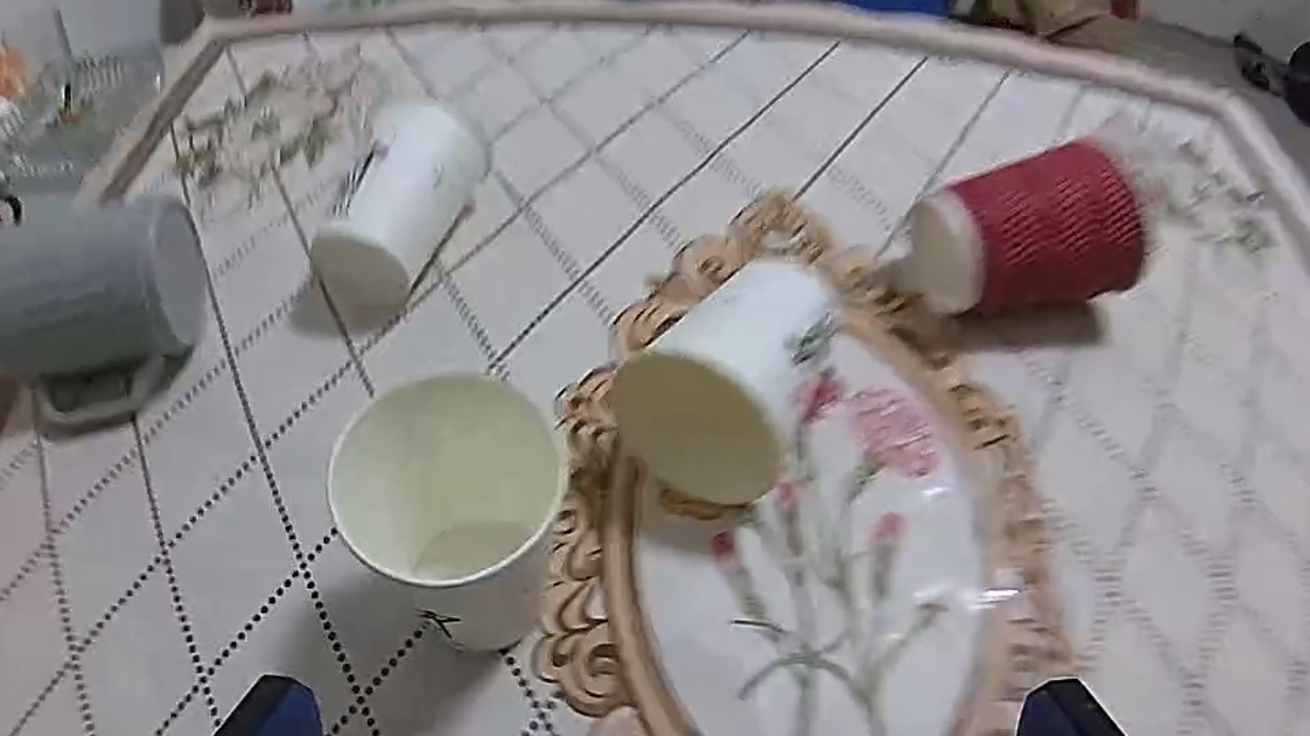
Operator: If the gripper were directly over the white cup located at column 708, row 407 but should be over the red cup located at column 1049, row 228, which way should it shift to correct the error, left or right?
Robot: right
Operator: If this photo were flipped vertically, which side of the red cup located at column 1049, row 228 would the white cup located at column 708, row 407 appear on, left or right?
Robot: left
Operator: Treating the picture as a map oriented with north at the top, which is further south: the white cup located at column 708, row 407 or the red cup located at column 1049, row 228?
Robot: the white cup
Operator: To drag a selection box from the center of the red cup located at column 1049, row 228 to the center of the white cup located at column 708, row 407 in top-origin pixel coordinates, would the y displacement be positive or negative?
Robot: positive
